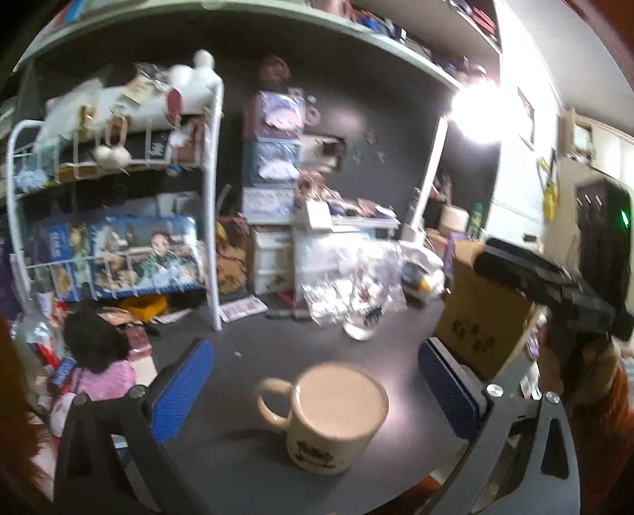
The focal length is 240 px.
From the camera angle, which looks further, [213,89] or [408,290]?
[408,290]

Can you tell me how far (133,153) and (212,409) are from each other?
0.323 meters

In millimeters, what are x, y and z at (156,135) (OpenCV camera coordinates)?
(-201, -166, 223)

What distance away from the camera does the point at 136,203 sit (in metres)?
0.414

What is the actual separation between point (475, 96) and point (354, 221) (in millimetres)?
388

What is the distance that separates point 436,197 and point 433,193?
15mm

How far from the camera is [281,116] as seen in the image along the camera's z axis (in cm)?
35.6

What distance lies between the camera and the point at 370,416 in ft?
0.515

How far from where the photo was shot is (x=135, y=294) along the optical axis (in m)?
0.279

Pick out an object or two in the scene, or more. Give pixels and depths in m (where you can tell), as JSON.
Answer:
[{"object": "bright lamp", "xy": [476, 107], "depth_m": 0.346}, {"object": "dark desk", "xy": [254, 468], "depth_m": 0.175}, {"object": "doll", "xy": [95, 353]}, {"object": "cream mug", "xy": [331, 418], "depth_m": 0.154}]

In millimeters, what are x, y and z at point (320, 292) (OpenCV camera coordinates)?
(9, 44, 428)

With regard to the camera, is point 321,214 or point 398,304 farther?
point 398,304

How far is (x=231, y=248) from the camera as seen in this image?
410 millimetres

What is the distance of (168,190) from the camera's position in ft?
1.465

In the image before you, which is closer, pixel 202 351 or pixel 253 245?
pixel 202 351

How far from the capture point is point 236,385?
271 mm

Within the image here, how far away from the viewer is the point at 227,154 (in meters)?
0.473

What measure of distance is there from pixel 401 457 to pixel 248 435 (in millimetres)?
173
